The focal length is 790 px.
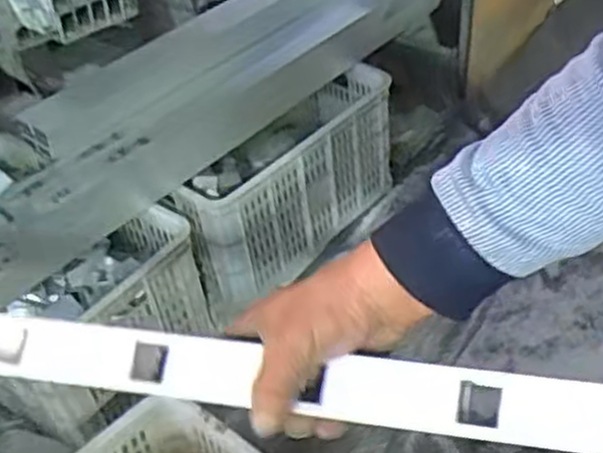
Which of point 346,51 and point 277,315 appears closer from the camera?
point 277,315

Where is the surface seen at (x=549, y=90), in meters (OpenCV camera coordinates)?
(0.142, -0.078, 0.446)

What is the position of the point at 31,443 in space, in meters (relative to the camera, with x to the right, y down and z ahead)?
(-0.440, 0.361, 1.381)

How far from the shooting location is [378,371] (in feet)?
1.578

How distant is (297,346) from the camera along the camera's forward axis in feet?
1.595

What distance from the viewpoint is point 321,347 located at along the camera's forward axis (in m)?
0.487

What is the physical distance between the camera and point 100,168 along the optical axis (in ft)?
4.308

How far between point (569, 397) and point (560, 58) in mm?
2280

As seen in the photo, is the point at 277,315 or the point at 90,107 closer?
the point at 277,315

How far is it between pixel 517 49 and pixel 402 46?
46.9 cm

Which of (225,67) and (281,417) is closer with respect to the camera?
(281,417)

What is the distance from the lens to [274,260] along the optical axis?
1579 mm

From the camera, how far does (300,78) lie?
5.183 ft

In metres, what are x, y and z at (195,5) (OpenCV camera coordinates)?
(-0.233, -0.500, 1.890)

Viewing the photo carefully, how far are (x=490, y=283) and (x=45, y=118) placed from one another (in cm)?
100.3

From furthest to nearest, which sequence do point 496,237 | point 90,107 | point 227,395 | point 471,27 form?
1. point 471,27
2. point 90,107
3. point 227,395
4. point 496,237

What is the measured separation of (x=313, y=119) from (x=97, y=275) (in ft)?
1.896

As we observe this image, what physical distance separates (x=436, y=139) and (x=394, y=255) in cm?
146.6

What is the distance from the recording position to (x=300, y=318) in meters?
0.486

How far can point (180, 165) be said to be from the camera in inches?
56.68

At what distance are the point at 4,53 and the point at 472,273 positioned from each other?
118.6cm

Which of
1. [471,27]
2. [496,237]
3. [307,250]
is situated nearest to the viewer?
[496,237]

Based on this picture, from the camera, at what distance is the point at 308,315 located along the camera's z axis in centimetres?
48.3
